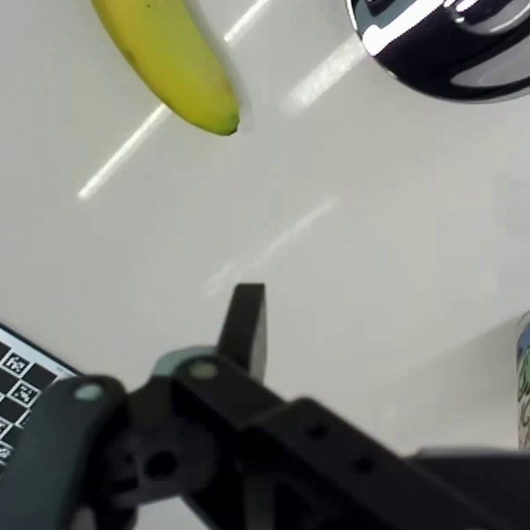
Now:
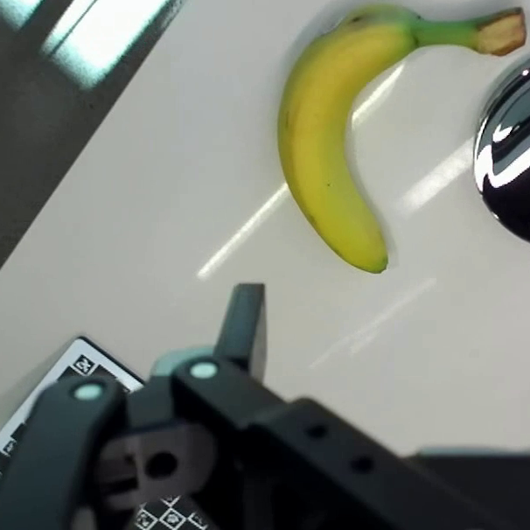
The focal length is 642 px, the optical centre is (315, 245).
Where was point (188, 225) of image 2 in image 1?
out of view
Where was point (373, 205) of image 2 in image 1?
[216, 41]
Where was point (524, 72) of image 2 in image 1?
out of view
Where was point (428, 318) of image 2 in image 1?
[295, 196]
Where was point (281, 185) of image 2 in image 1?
[91, 14]
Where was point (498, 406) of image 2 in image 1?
[380, 301]
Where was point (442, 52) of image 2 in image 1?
out of view
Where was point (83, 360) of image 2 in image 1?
out of view
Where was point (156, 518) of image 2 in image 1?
out of view
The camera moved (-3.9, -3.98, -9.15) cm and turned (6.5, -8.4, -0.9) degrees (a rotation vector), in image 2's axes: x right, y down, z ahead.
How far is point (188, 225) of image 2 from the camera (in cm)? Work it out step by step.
In image 1: out of view, so can't triangulate
Depth ≈ 48.0 cm
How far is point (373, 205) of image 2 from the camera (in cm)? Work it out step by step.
In image 1: (216, 41)
Lens distortion: small
With the camera's turn undone = (216, 41) rotated by (-6.5, 8.4, 0.9) degrees = (315, 120)
Parallax in y = 120 - 205 = -85 px
Pixels from centre = 120 - 245 = -125 px
Depth = (focal length × move down - pixels from centre × move ahead) / parallax = (642 × (-3.98) - (-125) × (-9.15)) / (-85) = (-2555.16 - 1143.75) / (-85) = -3698.91 / (-85) = 43.5 cm
